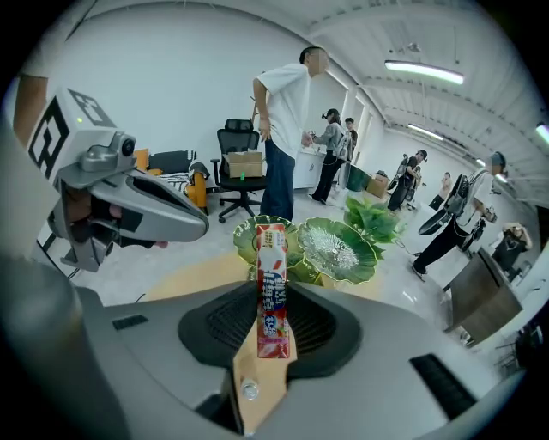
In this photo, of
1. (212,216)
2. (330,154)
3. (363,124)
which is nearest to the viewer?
(212,216)

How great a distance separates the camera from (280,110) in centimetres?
65.3

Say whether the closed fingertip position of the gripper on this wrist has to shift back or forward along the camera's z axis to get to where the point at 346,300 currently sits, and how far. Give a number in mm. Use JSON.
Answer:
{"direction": "back", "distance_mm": 40}

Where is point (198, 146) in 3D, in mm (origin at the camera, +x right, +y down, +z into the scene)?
(-977, -934, 1420)

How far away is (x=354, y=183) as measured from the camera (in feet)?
10.06

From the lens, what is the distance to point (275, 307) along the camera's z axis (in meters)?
0.10

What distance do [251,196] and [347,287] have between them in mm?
1690

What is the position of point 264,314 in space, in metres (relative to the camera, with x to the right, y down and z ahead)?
(-0.008, 0.088, 0.103)

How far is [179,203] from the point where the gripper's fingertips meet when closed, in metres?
0.11

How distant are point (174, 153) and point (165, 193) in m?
1.80

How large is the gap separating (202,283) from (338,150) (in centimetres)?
215.9

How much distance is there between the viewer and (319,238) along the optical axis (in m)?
0.25

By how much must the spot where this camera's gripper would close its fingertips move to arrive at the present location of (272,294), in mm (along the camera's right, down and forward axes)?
(6, 15, -1)

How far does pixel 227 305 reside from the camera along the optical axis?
65 millimetres

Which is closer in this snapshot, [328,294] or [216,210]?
[328,294]

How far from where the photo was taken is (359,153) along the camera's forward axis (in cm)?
355.8

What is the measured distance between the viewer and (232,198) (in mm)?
1550

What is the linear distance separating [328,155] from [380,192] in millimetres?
2869

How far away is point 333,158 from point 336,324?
7.092ft

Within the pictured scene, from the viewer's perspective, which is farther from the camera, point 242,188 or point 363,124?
point 363,124

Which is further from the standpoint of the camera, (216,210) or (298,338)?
(216,210)

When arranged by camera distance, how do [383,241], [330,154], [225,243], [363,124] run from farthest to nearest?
[363,124], [330,154], [225,243], [383,241]

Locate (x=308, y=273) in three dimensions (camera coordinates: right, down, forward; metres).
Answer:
(0.125, 0.200, 0.437)

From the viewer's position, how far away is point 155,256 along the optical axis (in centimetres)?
84.9

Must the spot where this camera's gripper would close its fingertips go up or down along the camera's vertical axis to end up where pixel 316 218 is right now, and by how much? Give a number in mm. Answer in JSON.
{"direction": "up", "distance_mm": 52}

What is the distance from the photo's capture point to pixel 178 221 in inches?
3.63

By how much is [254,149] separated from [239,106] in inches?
25.47
